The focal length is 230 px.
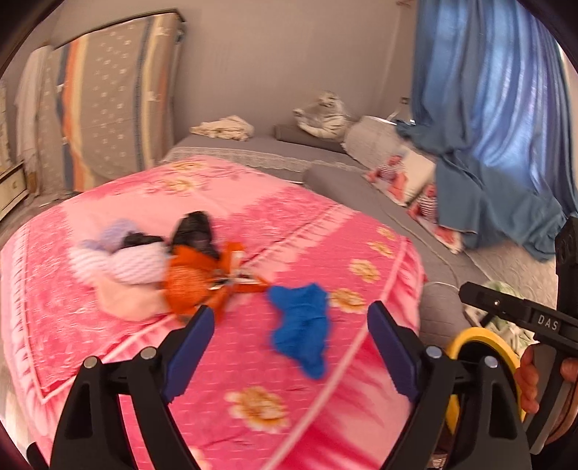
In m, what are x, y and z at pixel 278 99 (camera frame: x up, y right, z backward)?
(1.396, -0.111, -2.019)

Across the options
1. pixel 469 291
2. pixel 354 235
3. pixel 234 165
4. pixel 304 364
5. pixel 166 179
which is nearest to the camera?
pixel 469 291

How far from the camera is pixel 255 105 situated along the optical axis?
2.008m

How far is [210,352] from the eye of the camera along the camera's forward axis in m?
0.188

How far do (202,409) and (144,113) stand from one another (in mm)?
2012

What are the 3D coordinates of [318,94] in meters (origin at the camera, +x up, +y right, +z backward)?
(1.498, 0.305, -2.054)

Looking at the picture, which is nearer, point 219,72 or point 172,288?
point 172,288

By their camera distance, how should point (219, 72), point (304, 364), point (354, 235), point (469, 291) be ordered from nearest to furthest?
point (469, 291), point (304, 364), point (354, 235), point (219, 72)

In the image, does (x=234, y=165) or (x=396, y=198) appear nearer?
(x=234, y=165)

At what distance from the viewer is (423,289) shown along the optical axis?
22.32 inches

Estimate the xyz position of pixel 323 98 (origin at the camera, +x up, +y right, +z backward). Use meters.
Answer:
(1.301, 0.321, -1.842)

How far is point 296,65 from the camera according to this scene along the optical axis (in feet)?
6.012

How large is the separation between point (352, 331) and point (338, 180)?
1.115 m

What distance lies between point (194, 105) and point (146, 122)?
618 millimetres

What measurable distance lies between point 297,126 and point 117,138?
1.717 m

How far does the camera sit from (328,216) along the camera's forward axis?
474 mm

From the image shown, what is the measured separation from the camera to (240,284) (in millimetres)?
253

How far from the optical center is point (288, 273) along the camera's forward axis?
307 mm

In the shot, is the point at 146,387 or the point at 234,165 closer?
the point at 146,387

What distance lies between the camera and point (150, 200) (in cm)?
41.5

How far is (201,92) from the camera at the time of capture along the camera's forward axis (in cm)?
180.6

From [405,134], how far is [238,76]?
1.636 m

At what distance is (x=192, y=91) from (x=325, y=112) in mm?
1352
